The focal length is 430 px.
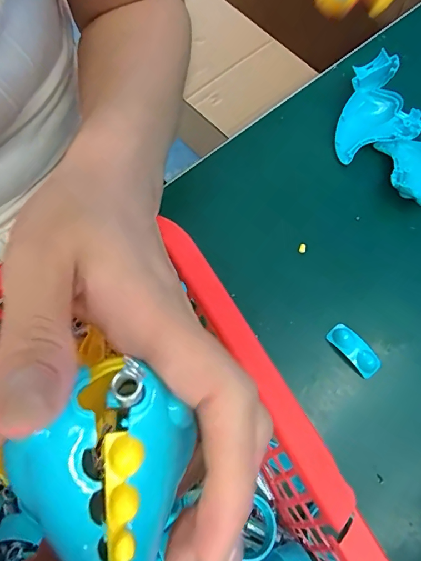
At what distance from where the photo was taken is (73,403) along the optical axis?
116 mm

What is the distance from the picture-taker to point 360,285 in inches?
11.11

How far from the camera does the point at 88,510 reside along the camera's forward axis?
113 mm

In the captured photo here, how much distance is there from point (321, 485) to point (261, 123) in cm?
23.6

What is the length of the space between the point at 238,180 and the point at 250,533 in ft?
0.678

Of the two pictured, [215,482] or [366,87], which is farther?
[366,87]

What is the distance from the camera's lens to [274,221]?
0.962ft

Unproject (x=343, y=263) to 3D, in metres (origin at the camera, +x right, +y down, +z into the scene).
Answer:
(0.089, -0.012, 0.284)

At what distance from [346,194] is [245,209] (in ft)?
0.233

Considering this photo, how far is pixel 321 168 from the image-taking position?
29.7 cm

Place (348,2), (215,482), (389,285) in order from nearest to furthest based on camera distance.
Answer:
(215,482)
(389,285)
(348,2)

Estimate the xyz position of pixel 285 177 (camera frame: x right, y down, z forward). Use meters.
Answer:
(0.053, -0.073, 0.296)

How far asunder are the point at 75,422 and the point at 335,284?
208 mm

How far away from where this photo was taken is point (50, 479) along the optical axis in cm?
11.9

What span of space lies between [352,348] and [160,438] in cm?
16.0

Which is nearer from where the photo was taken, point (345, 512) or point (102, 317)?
point (102, 317)

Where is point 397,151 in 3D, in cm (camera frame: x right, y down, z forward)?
(13.4, -9.2, 29.6)

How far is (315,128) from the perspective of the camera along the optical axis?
0.988ft

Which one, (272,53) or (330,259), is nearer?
(330,259)

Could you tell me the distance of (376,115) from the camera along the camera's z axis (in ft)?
0.986

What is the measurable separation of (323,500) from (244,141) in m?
0.228

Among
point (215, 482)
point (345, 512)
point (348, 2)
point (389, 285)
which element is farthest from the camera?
point (348, 2)

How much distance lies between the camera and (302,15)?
89.1 cm
